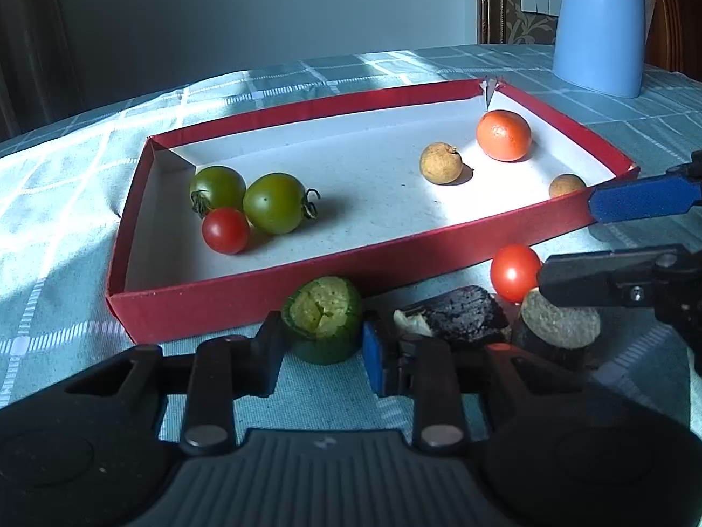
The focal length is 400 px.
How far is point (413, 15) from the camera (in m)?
0.997
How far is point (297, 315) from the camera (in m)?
0.147
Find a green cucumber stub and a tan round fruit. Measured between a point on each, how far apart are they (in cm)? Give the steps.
Green cucumber stub: at (322, 315), depth ≈ 14.7 cm
Tan round fruit: at (439, 162), depth ≈ 25.0 cm
Gap in the image plane ≈ 10.4 cm
Depth gap = 25.0 - 14.7 = 10.3 cm
Distance = sqrt(gap in the image plane^2 + depth gap^2) = sqrt(10.4^2 + 10.3^2) = 14.6 cm
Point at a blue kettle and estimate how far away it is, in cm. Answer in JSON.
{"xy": [600, 23], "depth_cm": 40.2}
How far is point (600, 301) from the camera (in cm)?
10.8
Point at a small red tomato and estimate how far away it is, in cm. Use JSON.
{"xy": [517, 266], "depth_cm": 16.8}
